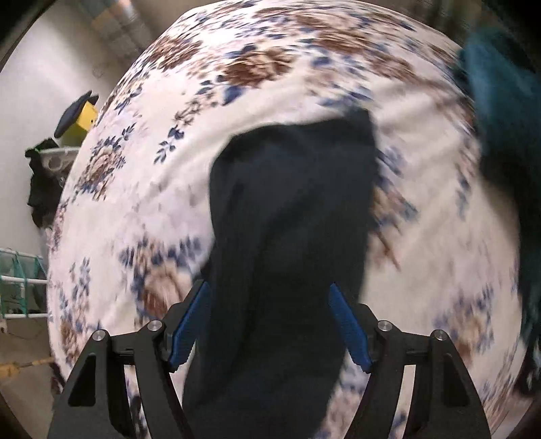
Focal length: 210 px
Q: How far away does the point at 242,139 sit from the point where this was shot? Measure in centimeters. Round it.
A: 36 cm
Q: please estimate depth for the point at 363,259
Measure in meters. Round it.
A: 0.30 m
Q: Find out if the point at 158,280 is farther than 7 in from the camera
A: yep
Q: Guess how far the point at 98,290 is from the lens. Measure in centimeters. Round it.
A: 36 cm
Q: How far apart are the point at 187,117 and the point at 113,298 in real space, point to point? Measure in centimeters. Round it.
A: 45 cm
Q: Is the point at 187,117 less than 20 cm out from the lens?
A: nope
